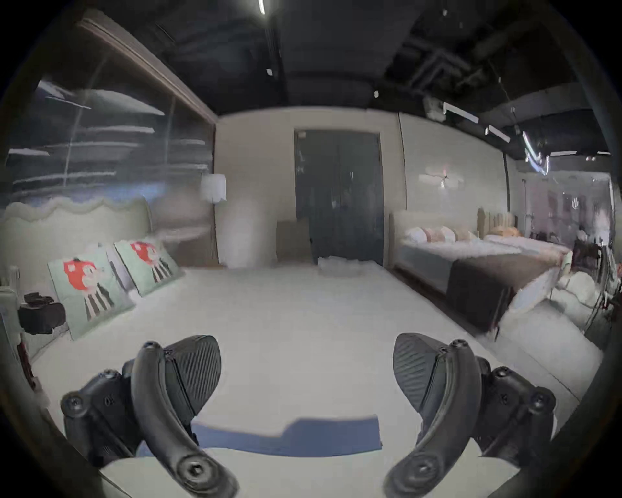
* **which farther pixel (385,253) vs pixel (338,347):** pixel (385,253)
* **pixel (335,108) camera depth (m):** 2.5
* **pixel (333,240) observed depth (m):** 3.0
